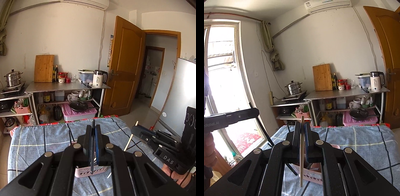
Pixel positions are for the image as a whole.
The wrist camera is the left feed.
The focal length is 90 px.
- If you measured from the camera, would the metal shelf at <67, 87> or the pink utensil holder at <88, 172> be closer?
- the pink utensil holder
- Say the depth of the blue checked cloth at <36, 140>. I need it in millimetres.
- roughly 389 mm
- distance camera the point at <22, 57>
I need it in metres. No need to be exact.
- roughly 0.99 m
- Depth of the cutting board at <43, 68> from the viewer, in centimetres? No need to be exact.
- roughly 121 cm
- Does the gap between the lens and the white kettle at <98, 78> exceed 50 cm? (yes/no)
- yes
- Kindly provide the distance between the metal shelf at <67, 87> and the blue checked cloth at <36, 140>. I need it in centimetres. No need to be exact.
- roughly 88 cm
